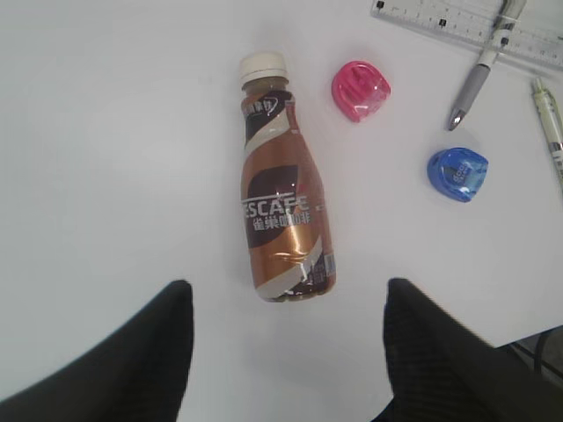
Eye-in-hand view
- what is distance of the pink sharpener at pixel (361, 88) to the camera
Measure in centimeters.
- 32.2 centimeters
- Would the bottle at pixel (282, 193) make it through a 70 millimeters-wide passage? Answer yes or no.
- Yes
